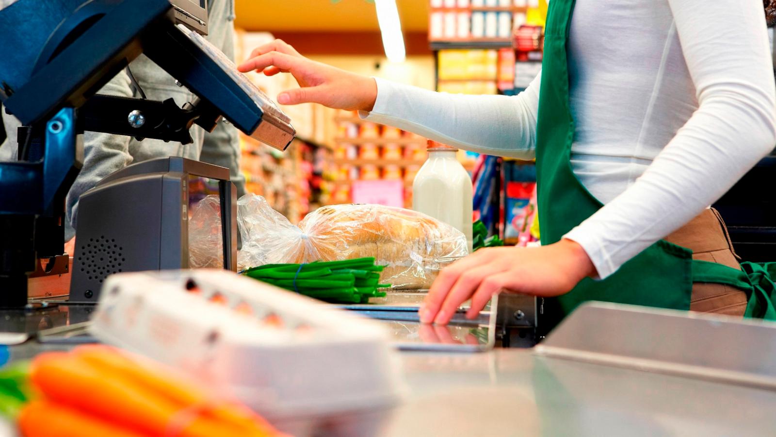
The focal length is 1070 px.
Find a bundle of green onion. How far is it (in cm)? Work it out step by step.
Location: (326, 279)
Endpoints: (244, 273), (390, 285)
Size in pixels = √((390 - 244)² + (285 - 273)²) = 146 px
Physical size ≈ 18.7 cm
Depth = focal length · physical size / size in pixels = 1070 · 18.7 / 146 = 137.0 cm
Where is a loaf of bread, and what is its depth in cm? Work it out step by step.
Location: (349, 239)
Endpoints: (217, 229), (465, 250)
Size in pixels = √((465 - 217)² + (250 - 229)²) = 249 px
Physical size ≈ 37.3 cm
Depth = focal length · physical size / size in pixels = 1070 · 37.3 / 249 = 160.3 cm
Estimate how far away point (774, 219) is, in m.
1.997
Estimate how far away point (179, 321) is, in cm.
80.6
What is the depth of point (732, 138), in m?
1.227
